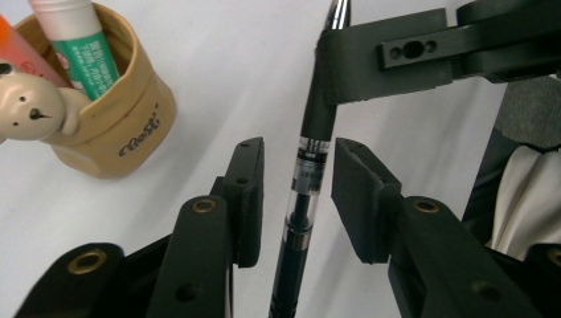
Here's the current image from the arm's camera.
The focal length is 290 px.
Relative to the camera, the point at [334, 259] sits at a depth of 20 centimeters.
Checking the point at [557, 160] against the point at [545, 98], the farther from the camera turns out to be the point at [545, 98].
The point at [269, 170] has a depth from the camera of 21 centimeters.
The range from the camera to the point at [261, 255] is 20 centimeters.
